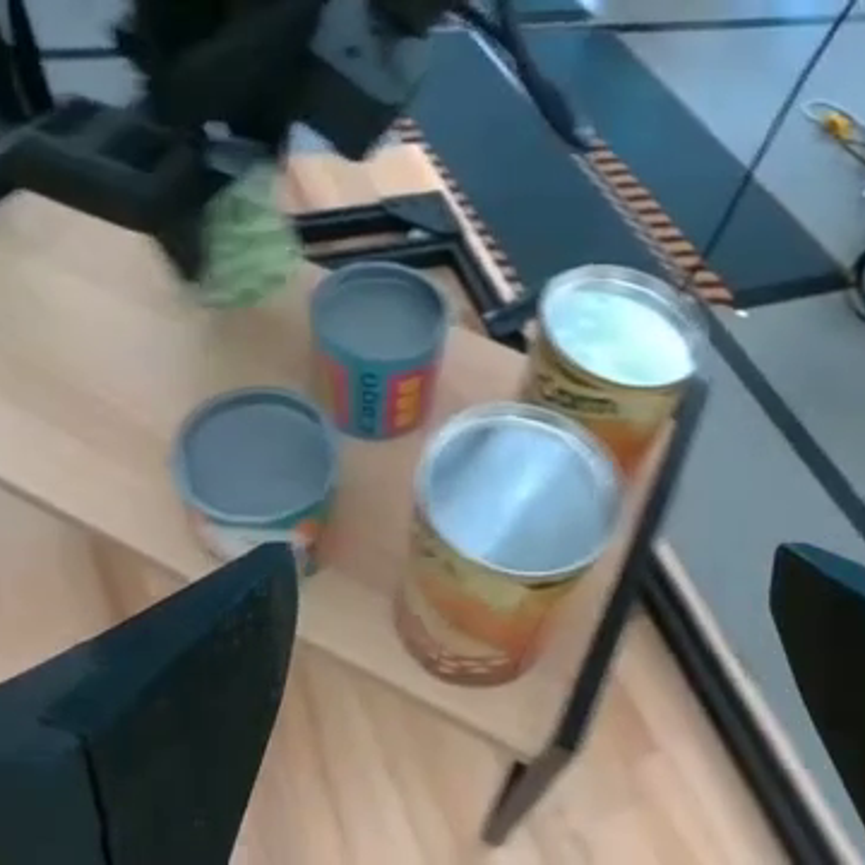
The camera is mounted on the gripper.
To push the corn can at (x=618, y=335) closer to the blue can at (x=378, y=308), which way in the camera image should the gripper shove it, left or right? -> Left.
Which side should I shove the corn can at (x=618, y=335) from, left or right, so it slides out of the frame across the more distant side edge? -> Right.
